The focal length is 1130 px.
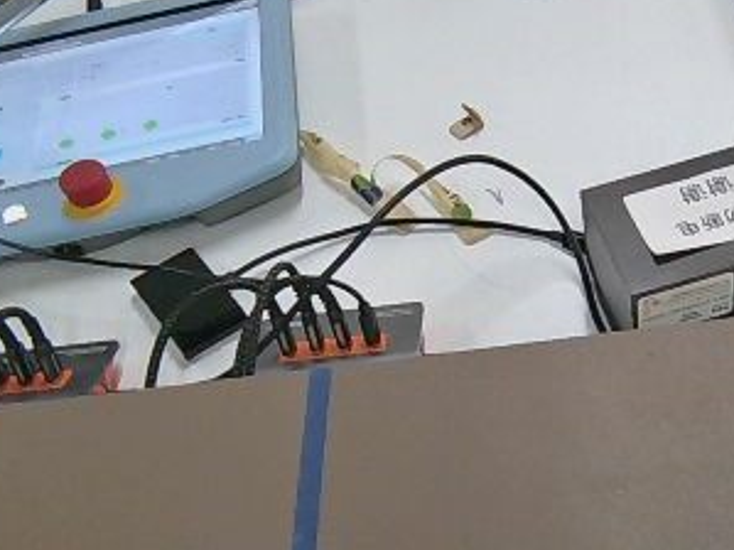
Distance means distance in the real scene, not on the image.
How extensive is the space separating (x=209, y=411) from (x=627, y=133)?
351 millimetres

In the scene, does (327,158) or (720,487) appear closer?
(720,487)

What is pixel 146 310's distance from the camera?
0.690 m

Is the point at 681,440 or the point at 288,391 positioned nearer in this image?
the point at 681,440

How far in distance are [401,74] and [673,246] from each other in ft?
1.003

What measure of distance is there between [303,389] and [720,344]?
0.585ft

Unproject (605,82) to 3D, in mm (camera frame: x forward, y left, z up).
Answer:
(752, -157, 127)

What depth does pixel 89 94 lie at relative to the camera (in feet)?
2.645

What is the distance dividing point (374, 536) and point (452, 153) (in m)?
0.354

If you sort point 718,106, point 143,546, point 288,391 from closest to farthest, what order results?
point 143,546 → point 288,391 → point 718,106

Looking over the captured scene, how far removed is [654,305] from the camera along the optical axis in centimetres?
54.2

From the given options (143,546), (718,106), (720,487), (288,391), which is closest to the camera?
(720,487)

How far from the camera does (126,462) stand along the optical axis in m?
0.487

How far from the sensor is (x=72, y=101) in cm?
80.4

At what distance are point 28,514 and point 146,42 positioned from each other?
1.432 feet

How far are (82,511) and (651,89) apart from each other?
1.495ft

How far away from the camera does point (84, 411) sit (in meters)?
0.512

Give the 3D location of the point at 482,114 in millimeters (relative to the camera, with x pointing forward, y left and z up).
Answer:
(755, -76, 105)

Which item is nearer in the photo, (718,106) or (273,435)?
(273,435)

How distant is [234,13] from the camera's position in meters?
0.834

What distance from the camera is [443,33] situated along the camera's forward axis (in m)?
0.824

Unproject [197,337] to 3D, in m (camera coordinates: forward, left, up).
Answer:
(0.661, 0.095, -0.036)

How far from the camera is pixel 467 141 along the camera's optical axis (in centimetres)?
74.0
